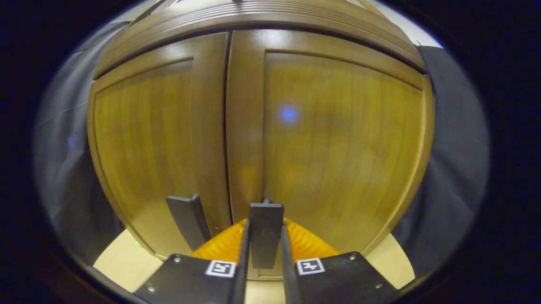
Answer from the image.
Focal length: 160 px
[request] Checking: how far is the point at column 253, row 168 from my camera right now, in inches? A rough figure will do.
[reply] 5 inches.
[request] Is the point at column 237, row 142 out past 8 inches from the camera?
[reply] No.
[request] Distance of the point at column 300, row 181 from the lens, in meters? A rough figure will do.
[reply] The point at column 300, row 181 sits about 0.14 meters away.
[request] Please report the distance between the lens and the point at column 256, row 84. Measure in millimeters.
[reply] I'd estimate 108 millimeters.
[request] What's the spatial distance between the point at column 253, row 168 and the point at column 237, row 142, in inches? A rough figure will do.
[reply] Roughly 1 inch.
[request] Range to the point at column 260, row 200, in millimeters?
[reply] I'd estimate 141 millimeters.
